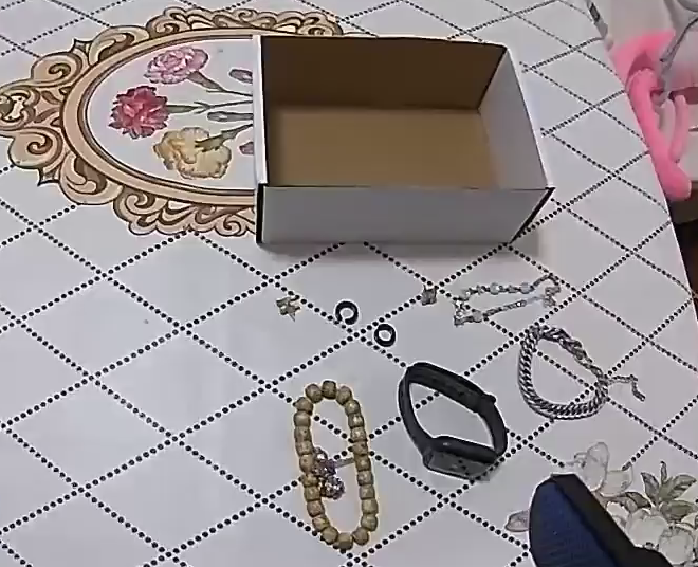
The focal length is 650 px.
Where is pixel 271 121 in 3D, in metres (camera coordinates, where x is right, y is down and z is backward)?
(-0.054, -0.116, -0.453)

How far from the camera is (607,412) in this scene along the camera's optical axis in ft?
1.33

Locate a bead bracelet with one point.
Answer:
(336, 465)

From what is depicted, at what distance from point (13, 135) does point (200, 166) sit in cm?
14.6

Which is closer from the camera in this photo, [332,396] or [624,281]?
[332,396]

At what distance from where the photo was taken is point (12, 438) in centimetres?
34.1

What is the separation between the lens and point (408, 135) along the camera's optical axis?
467 mm

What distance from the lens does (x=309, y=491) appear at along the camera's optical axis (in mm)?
359

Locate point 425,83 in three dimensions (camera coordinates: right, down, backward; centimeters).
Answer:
(5.8, -14.5, -45.7)

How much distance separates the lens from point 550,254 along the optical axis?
1.468 feet

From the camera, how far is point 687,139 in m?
0.86

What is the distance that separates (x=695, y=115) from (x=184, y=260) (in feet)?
2.79

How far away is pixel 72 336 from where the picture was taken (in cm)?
37.3

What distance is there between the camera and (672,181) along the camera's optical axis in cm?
75.4

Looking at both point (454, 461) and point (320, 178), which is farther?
point (320, 178)

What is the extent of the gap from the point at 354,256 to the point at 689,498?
0.29 metres

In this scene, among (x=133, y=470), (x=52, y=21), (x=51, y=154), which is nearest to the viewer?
(x=133, y=470)

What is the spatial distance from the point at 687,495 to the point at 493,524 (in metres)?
0.15
